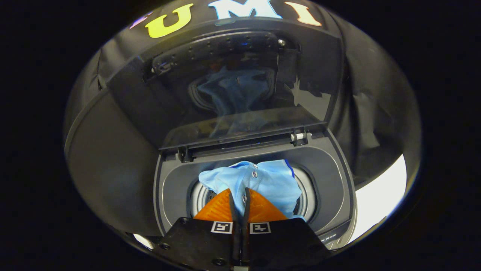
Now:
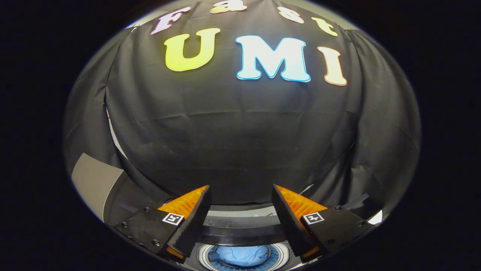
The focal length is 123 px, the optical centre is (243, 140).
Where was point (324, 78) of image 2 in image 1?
[297, 20]
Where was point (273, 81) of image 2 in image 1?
[247, 21]
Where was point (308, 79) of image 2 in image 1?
[280, 18]
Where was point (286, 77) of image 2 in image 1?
[258, 16]
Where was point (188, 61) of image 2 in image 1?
[169, 28]
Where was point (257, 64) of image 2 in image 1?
[231, 14]
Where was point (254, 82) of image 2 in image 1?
[231, 25]
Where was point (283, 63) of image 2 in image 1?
[253, 10]
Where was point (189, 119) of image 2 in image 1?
hidden
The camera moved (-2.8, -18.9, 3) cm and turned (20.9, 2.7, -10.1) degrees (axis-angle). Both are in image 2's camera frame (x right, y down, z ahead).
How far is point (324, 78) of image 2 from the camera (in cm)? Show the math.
In image 1: (297, 20)
Lens distortion: too large to triangulate
Depth by eye ≈ 44.2 cm
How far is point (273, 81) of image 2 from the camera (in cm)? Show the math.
In image 1: (247, 21)
Lens distortion: too large to triangulate
Depth by eye ≈ 47.4 cm
